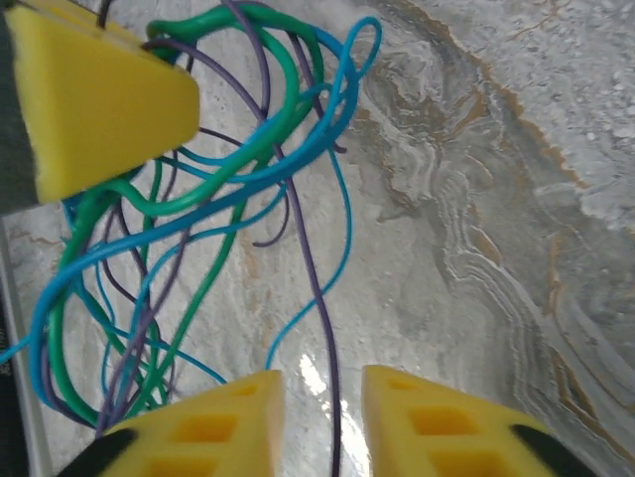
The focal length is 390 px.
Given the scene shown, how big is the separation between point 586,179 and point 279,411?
0.392 ft

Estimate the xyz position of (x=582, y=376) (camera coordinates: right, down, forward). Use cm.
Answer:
(8.0, 4.1, 11.5)

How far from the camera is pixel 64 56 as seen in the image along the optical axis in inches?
2.73

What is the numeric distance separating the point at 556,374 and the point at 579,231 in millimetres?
46

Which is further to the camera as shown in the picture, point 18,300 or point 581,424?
point 18,300

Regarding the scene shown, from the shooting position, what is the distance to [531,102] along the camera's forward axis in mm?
140

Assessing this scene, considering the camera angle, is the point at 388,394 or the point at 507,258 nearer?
the point at 388,394

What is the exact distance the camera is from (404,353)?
144 mm

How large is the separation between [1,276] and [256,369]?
0.937 feet

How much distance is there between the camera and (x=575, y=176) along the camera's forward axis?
128 millimetres

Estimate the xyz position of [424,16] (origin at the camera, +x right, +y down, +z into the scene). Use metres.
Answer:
(0.047, -0.099, 0.170)

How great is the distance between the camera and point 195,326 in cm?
20.1

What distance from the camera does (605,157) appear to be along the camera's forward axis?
0.408 feet

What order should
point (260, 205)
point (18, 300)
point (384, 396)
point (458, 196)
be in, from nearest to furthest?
point (384, 396) → point (458, 196) → point (260, 205) → point (18, 300)

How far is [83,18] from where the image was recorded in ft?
0.287

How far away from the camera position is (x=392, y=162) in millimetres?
163

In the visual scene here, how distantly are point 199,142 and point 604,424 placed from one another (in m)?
0.224

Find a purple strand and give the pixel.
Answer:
(315, 279)
